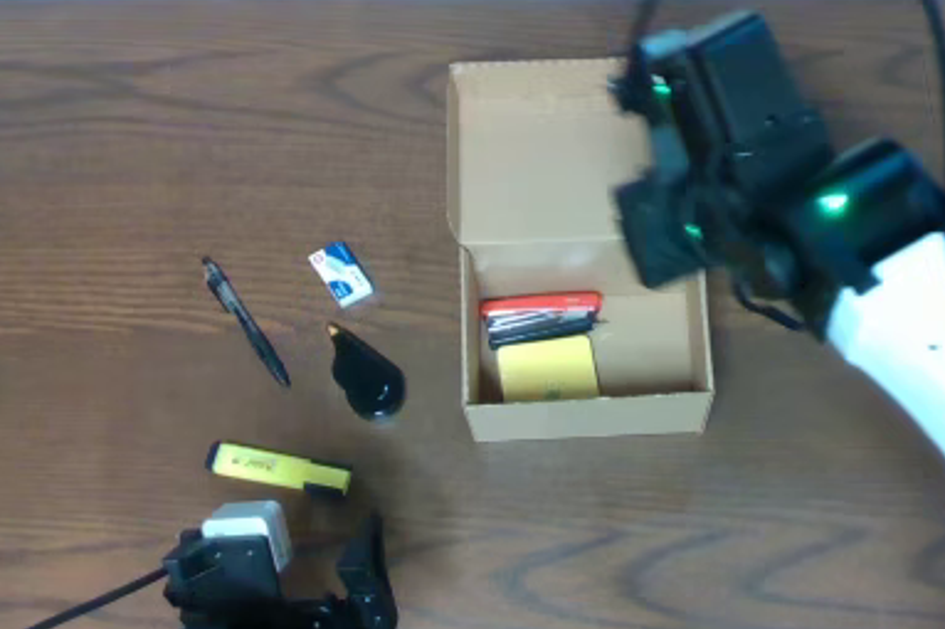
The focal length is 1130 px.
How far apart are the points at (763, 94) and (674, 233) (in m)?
0.132
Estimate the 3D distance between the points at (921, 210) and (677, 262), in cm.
19.8
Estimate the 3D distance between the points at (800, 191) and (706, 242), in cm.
12.2
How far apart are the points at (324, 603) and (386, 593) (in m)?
0.067
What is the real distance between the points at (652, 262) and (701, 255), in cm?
3.5
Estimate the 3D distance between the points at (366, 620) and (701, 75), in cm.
40.9
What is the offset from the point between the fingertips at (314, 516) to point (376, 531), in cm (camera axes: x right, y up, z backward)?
4.8, -0.8, 2.2
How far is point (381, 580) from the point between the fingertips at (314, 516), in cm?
7.2
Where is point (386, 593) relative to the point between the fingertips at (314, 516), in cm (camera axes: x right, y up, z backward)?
5.6, -4.8, 3.3
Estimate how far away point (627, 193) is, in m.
0.643
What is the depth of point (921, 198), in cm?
48.9
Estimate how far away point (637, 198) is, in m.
0.646
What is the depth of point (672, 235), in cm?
65.1
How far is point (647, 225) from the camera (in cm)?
65.1
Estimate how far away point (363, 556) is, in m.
0.717
